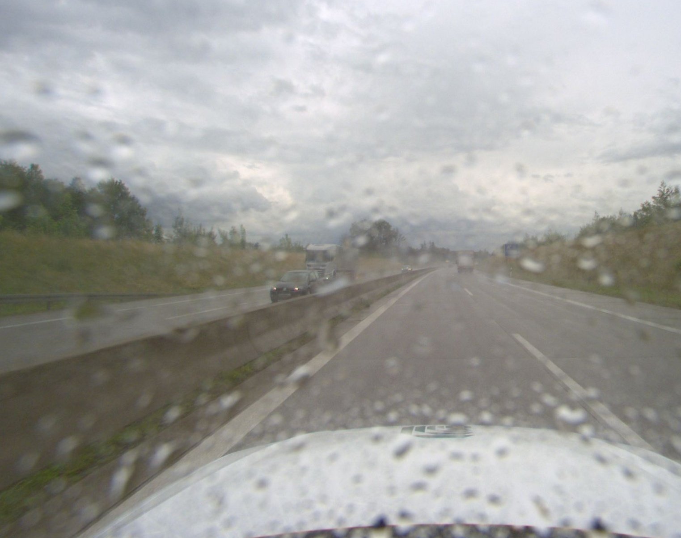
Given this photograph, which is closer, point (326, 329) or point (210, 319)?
point (210, 319)

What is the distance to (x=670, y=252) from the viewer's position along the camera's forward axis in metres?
23.1

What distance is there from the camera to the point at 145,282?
3342 centimetres

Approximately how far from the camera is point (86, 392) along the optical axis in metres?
4.38

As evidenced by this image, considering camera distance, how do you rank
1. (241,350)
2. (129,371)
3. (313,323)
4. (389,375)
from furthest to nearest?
1. (313,323)
2. (241,350)
3. (389,375)
4. (129,371)

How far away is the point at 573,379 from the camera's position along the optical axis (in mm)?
5262

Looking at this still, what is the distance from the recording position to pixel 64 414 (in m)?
4.15

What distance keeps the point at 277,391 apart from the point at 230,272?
41626 millimetres

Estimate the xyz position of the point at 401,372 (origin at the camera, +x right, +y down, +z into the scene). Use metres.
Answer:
(0.91, 1.44, 6.10)

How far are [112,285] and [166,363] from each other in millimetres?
27268

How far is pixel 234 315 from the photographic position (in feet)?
24.5

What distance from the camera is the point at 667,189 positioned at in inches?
1307

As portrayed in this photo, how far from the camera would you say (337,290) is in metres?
13.9

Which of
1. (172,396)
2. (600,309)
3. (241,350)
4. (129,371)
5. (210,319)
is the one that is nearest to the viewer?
(129,371)

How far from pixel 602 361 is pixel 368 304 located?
34.7 ft

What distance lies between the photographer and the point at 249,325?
7.67 m

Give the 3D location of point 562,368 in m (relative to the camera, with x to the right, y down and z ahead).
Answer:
(3.17, 1.41, 5.69)

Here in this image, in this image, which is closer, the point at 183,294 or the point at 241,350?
the point at 241,350

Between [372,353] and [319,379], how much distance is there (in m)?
1.79

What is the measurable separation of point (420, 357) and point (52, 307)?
2278cm

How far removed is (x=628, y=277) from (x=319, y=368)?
2577 cm

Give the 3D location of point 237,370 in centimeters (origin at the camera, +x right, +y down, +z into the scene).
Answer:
(-135, 140, 657)
